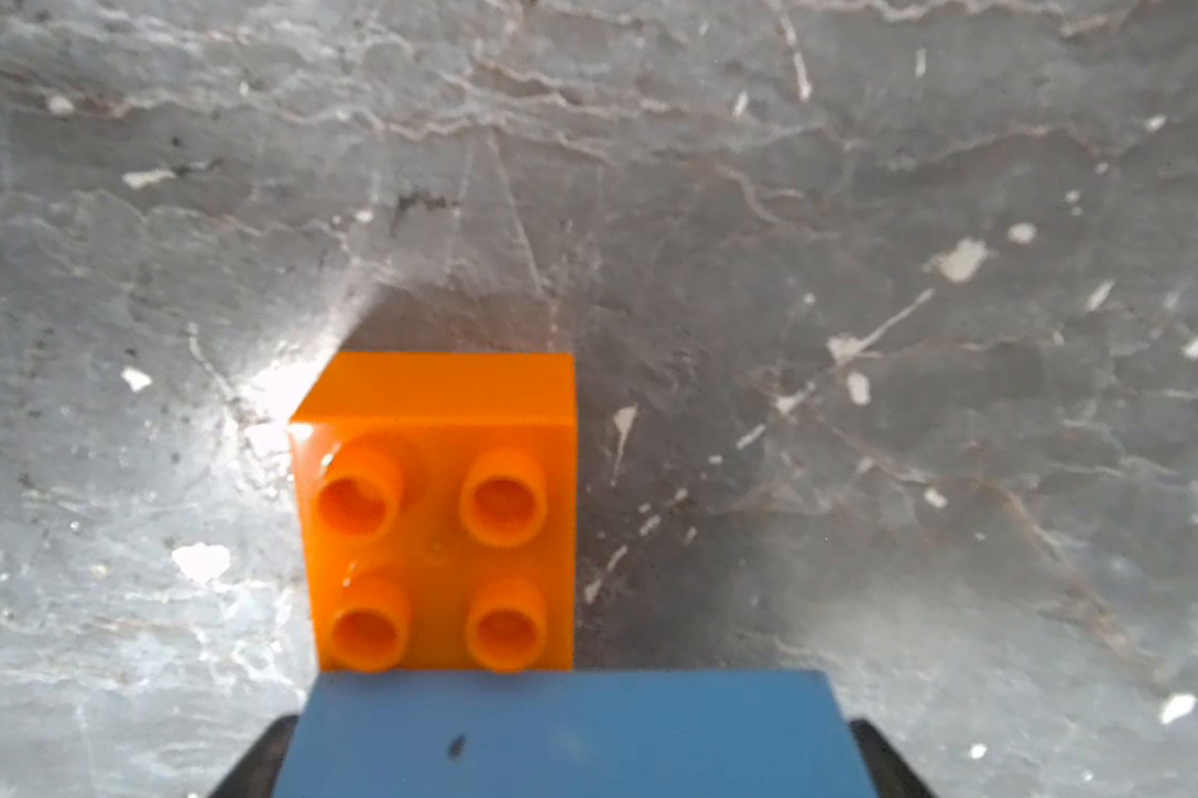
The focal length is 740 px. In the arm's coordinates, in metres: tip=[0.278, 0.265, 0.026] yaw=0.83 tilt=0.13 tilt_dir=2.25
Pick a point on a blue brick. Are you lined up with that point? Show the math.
Blue brick: pixel (568, 766)
Spot straight below the gripper: (588, 755)
Error right in the picture ≈ -0.003 m
Error up in the picture ≈ 0.015 m
Picture right, in the arm's axes = (cos(yaw), sin(yaw)) = (cos(0.83), sin(0.83)) = (0.675, 0.738)
Picture up, in the arm's axes = (-sin(yaw), cos(yaw)) = (-0.738, 0.675)
Move = error right * picture right + error up * picture up = -0.003 * (0.675, 0.738) + 0.015 * (-0.738, 0.675) = (-0.013, 0.008) m
New position = tip + move = (0.278, 0.265) + (-0.013, 0.008) = (0.265, 0.273) m
Distance to move = sqrt((-0.013)^2 + 0.008^2) = 0.015 m
Lined up (within 0.02 m)? 0.015 < 0.02, so yes
